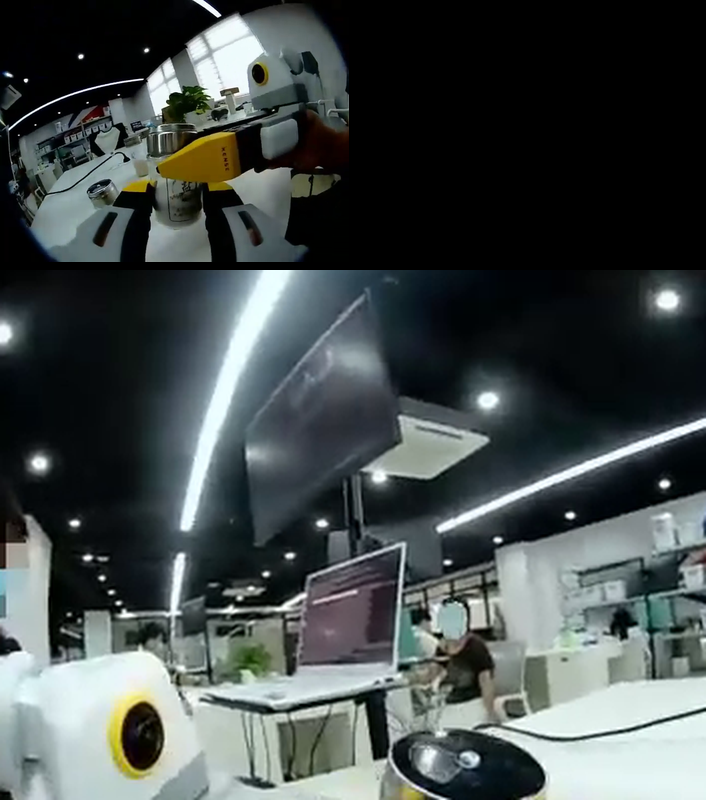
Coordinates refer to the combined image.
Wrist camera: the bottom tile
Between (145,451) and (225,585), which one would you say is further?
(225,585)

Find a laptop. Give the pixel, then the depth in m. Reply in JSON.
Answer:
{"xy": [350, 610], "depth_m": 0.852}

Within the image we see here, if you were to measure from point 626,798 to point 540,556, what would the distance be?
19.538 feet

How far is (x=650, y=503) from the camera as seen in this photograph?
15.071 ft

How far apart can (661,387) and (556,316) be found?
1383mm

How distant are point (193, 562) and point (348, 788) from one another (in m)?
6.120

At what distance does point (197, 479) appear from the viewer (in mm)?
3767

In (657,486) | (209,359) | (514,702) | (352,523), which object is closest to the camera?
(352,523)

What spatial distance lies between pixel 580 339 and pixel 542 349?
29.6cm

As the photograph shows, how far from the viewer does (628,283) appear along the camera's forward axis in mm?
1923

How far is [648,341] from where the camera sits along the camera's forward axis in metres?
2.375

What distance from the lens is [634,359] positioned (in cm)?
260.4

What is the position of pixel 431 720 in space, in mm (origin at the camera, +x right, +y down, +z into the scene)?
(376, 925, 1947)

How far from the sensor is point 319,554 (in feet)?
18.059

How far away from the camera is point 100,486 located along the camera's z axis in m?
4.071

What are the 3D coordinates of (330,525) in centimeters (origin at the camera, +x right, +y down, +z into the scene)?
(-29.3, -11.8, 536.9)

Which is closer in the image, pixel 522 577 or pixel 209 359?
pixel 209 359

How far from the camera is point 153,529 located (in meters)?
5.267
